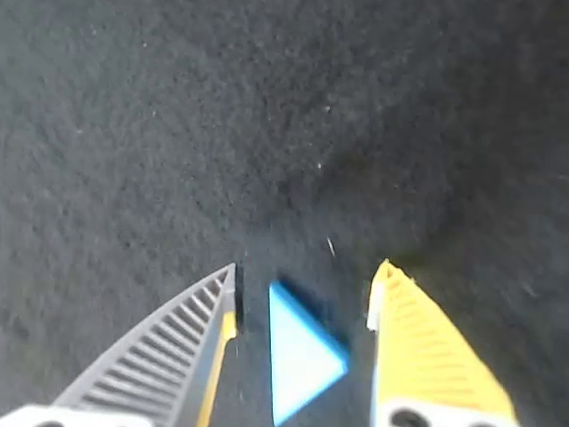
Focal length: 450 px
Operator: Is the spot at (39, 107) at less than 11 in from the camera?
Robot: yes
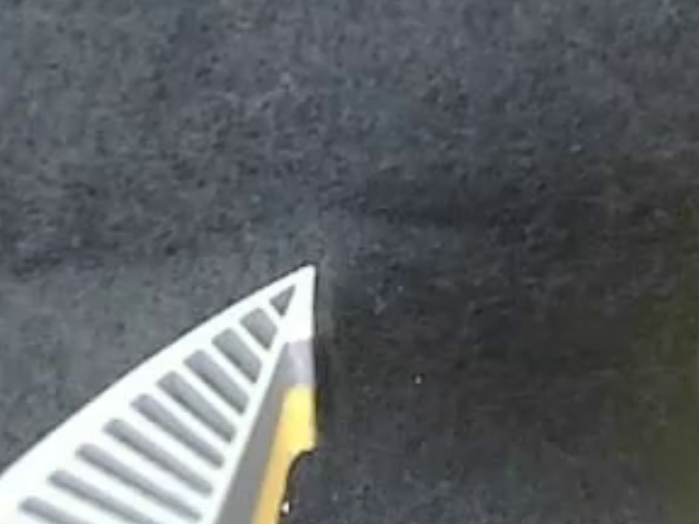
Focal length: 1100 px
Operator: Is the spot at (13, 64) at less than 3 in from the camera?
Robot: no
